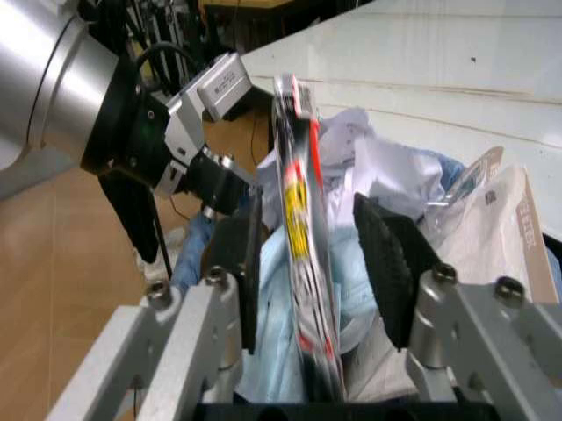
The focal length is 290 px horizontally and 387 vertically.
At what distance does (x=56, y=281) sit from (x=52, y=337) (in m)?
0.295

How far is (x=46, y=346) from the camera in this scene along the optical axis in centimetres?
113.5

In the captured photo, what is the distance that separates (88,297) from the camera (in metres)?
1.274

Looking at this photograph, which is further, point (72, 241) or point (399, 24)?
point (72, 241)

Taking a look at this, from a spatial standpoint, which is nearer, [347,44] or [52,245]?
[347,44]

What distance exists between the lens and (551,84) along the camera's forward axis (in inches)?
13.21

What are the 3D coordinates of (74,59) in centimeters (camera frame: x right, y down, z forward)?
(-13.3, -7.4, 18.2)

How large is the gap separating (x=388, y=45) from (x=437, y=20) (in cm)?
15.2

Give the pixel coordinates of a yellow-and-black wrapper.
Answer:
(303, 254)

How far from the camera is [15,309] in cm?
130.0

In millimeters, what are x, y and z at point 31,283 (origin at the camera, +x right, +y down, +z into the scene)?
(-1239, 272, 1399)

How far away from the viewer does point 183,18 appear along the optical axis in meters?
2.476

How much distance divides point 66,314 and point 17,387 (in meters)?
0.256

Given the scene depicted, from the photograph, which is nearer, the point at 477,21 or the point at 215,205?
the point at 215,205

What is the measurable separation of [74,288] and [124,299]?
1.052ft

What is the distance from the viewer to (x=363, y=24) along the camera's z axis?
0.676 meters

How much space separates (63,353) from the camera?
3.592 ft

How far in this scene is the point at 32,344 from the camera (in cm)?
115.1
